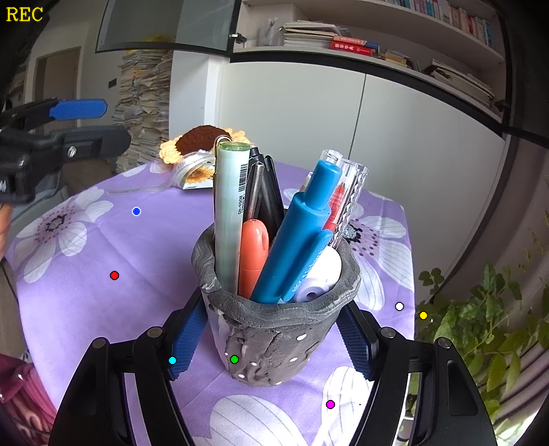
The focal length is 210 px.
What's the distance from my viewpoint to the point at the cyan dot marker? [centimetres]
approximately 6.3 cm
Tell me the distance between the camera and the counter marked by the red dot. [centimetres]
approximately 17.5 cm
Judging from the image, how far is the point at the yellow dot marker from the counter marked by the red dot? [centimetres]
approximately 60.6 cm
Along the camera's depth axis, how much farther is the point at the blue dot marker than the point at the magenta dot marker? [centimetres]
approximately 16.1 cm
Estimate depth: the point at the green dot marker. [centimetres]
approximately 9.5 cm
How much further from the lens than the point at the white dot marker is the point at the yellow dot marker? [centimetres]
approximately 20.9 cm
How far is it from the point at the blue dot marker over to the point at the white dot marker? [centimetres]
approximately 36.9 cm
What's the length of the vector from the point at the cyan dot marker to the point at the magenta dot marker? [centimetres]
approximately 11.7 cm
